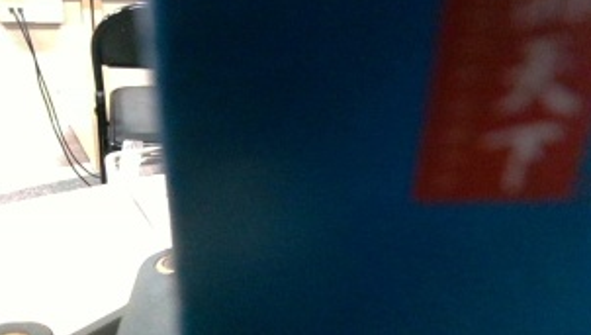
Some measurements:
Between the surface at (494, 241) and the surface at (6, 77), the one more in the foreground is the surface at (494, 241).
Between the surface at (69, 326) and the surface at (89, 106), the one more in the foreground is the surface at (69, 326).
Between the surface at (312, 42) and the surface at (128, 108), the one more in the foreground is the surface at (312, 42).
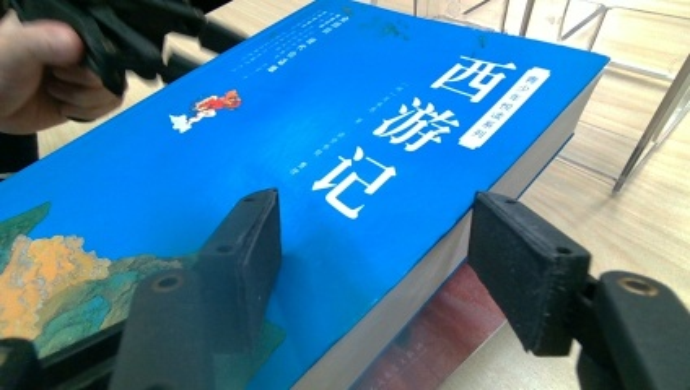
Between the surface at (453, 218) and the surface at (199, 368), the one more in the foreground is the surface at (199, 368).
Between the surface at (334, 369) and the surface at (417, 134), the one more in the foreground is the surface at (334, 369).
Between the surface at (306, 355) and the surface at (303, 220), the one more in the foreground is the surface at (306, 355).
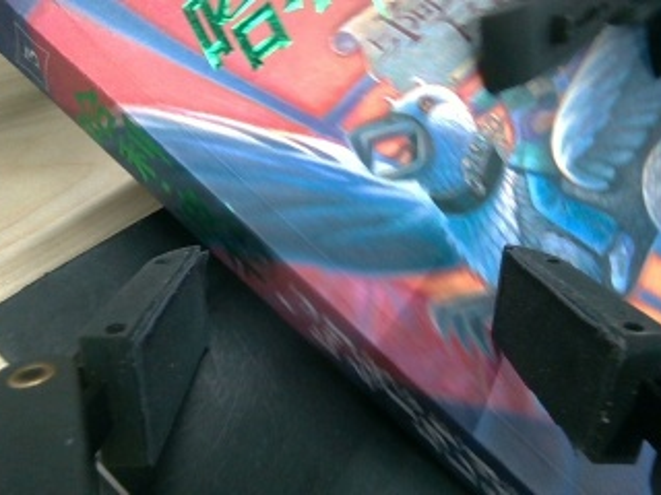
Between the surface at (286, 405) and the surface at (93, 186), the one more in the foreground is the surface at (286, 405).
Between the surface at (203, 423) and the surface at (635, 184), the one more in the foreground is the surface at (203, 423).
